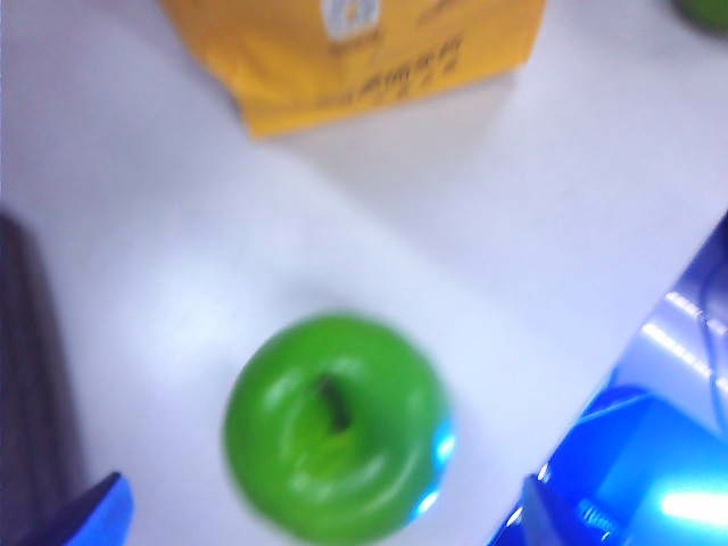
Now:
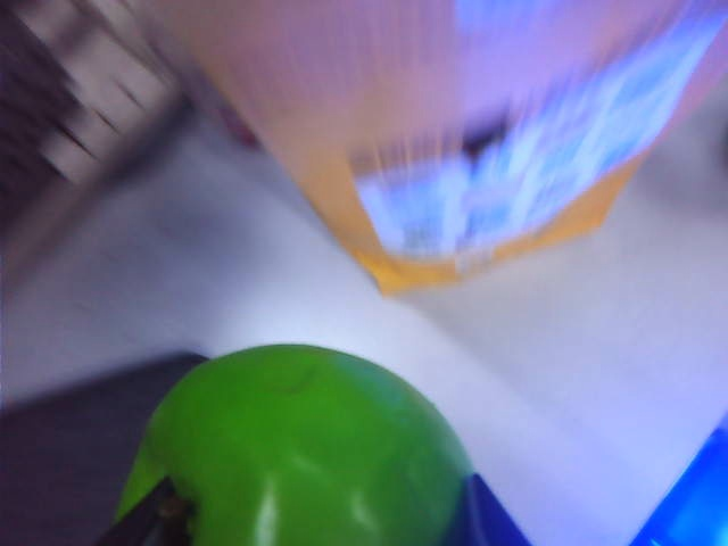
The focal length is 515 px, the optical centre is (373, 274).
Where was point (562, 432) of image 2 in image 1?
[486, 299]
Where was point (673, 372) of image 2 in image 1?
[625, 226]
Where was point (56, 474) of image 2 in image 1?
out of view
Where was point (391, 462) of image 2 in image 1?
moved
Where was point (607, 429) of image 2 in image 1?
[543, 294]
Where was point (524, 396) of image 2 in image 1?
[440, 254]
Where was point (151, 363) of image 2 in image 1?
out of view
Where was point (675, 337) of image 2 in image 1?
[627, 184]
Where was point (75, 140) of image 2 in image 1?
out of view
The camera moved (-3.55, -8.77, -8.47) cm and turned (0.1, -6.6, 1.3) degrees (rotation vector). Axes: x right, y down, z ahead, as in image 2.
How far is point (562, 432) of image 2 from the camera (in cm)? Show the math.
Match in image 1: (486, 299)
Lens distortion: small
With the camera's turn undone = (486, 299) rotated by (-0.1, 6.6, -1.3) degrees = (551, 297)
Parallax in y = 297 − 432 = -135 px
Pixels from centre = 297 − 274 = 23 px
Depth = (focal length × move down − pixels from centre × move ahead) / parallax = (515 × (-8.77) − 23 × (-8.47)) / (-135) = (-4516.55 − (-194.81)) / (-135) = -4321.74 / (-135) = 32.0 cm
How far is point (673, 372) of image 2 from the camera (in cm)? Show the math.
Match in image 1: (625, 226)
Lens distortion: small
With the camera's turn undone = (625, 226) rotated by (-0.1, 6.6, -1.3) degrees = (702, 217)
Parallax in y = 217 − 372 = -155 px
Pixels from centre = 217 − 274 = -57 px
Depth = (focal length × move down − pixels from centre × move ahead) / parallax = (515 × (-8.77) − (-57) × (-8.47)) / (-155) = (-4516.55 − 482.79) / (-155) = -4999.34 / (-155) = 32.3 cm
